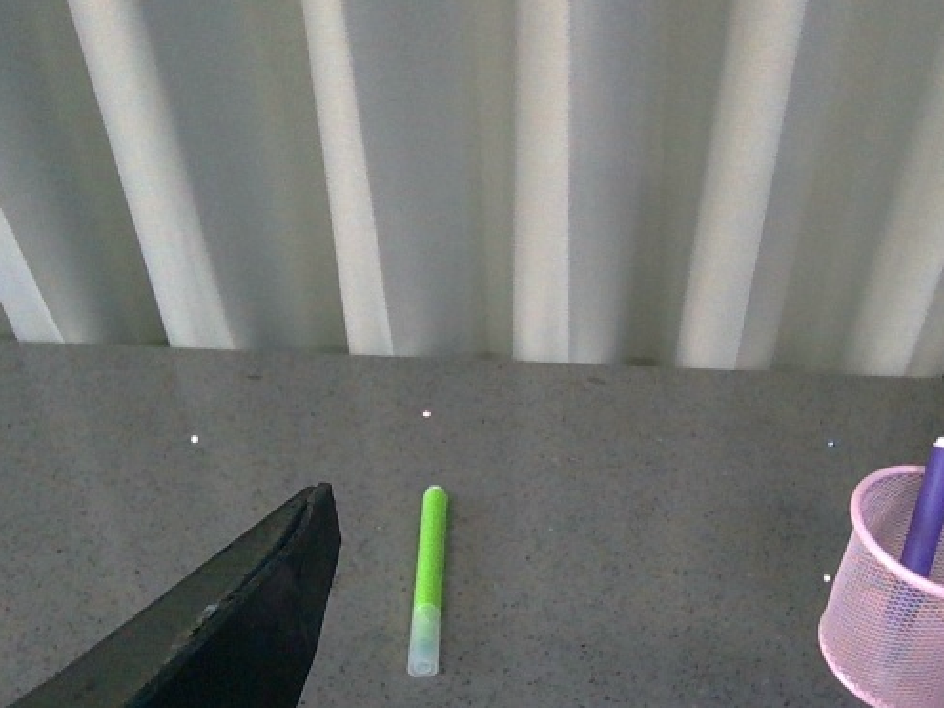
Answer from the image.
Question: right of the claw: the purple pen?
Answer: yes

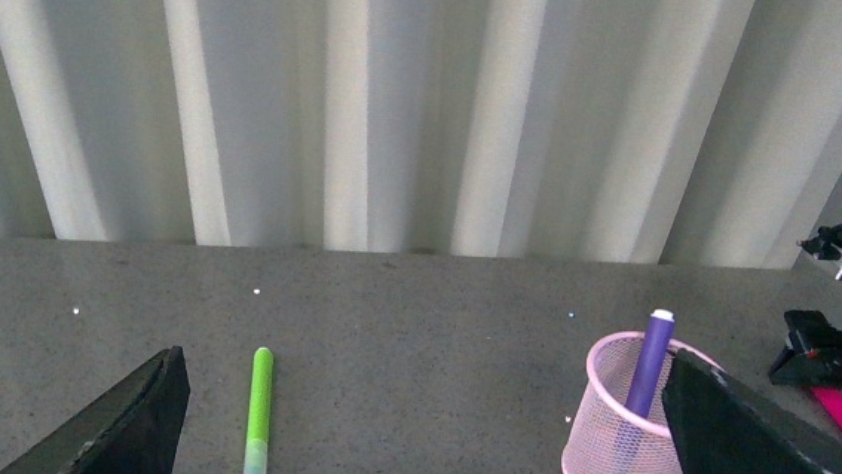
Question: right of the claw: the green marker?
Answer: no

